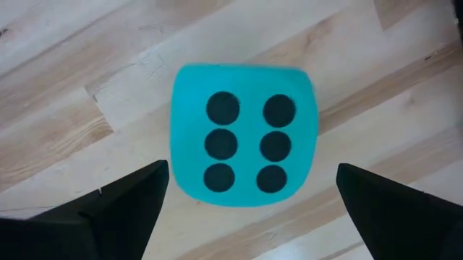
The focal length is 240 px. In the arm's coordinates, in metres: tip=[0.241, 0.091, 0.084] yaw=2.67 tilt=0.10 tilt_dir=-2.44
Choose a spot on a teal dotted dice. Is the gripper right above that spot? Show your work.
Teal dotted dice: at (242, 137)
Going straight down, the gripper lands at: (250, 157)
Offset right in the picture ~ -0.004 m
Offset up in the picture ~ 0.012 m
Picture right, in the arm's axes = (cos(yaw), sin(yaw)) = (cos(2.67), sin(2.67)) = (-0.891, 0.454)
Picture up, in the arm's axes = (-sin(yaw), cos(yaw)) = (-0.454, -0.891)
Move = offset right * picture right + offset up * picture up = -0.004 * (-0.891, 0.454) + 0.012 * (-0.454, -0.891) = (-0.002, -0.013) m
Goal = tip + move = (0.241, 0.091) + (-0.002, -0.013) = (0.239, 0.078) m
Distance to move = sqrt((-0.002)**2 + (-0.013)**2) = 0.013 m
Lined up (within 0.02 m)? 0.013 < 0.02, so yes
